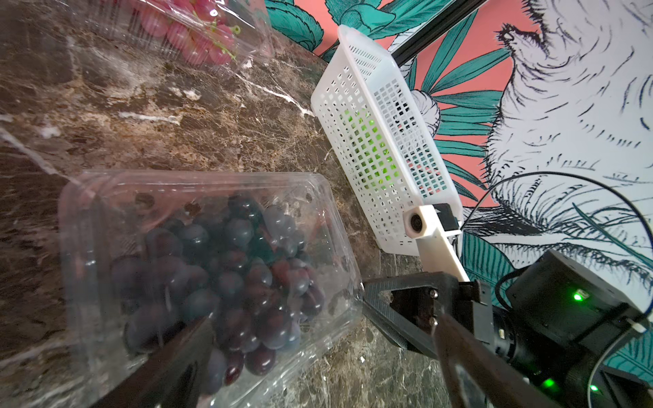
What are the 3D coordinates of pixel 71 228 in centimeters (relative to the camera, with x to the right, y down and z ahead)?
(-14.7, 1.7, 13.5)

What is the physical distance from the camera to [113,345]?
0.428ft

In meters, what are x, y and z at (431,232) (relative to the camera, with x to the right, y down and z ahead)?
(0.112, 0.033, 0.233)

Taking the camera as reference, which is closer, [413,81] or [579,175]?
[579,175]

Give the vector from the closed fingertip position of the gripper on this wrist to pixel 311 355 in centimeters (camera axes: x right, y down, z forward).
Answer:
(-0.9, 8.7, 11.8)

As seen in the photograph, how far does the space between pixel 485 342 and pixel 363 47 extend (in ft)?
1.257

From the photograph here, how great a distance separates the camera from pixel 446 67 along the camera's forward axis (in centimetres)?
54.4

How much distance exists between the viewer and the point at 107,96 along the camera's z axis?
17.1 cm

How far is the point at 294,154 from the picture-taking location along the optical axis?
1.013 ft

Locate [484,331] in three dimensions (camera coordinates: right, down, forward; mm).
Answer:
(125, 95, 174)

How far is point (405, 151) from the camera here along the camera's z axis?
0.512 meters

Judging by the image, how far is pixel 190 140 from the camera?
20.8cm

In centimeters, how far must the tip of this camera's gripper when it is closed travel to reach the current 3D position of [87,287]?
13.9

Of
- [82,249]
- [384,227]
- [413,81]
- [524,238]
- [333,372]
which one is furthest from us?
[413,81]

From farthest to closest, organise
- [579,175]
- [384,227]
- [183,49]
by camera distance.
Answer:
[579,175]
[384,227]
[183,49]

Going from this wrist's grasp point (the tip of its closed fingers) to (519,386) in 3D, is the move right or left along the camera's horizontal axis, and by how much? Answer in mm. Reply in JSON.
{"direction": "right", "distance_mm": 52}

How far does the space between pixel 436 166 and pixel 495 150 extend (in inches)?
5.26

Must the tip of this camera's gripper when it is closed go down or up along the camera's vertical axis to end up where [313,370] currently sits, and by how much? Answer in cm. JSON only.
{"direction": "down", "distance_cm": 10.5}

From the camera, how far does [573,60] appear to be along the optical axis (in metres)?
0.415

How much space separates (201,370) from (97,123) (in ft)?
0.568

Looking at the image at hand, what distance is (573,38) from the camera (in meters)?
0.414

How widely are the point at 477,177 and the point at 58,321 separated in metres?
0.642

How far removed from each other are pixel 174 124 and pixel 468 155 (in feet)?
1.870

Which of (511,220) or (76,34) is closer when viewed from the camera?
(76,34)

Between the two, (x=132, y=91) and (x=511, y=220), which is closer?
(x=132, y=91)

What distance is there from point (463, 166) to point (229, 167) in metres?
0.524

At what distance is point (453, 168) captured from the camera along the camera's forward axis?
548 mm
